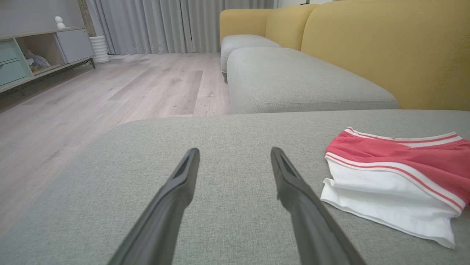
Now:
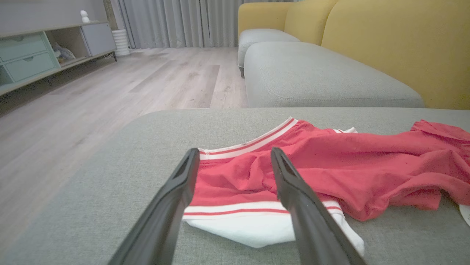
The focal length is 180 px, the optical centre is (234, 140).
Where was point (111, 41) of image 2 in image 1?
[89, 47]
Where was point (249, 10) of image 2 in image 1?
[230, 17]
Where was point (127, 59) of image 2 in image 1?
[106, 66]
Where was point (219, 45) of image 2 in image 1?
[202, 50]
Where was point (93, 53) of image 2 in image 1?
[69, 61]
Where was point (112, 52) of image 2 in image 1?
[90, 59]
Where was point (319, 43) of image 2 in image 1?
[299, 48]
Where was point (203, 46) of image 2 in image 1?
[186, 52]
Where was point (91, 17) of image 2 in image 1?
[66, 23]
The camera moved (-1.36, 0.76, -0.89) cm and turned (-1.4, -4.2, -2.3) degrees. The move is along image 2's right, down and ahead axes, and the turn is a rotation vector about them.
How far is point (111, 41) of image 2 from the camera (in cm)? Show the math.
Match in image 1: (89, 47)
Lens distortion: too large to triangulate
Depth by eye ≈ 227.9 cm
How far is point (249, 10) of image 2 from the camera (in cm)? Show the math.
Match in image 1: (230, 17)
Lens distortion: small
With the camera's turn undone = (230, 17) rotated by (1.4, 4.2, 2.3) degrees = (248, 10)
Shift in x = 248 − 249 = -1 px, too small to triangulate
Depth by eye ≈ 245.7 cm
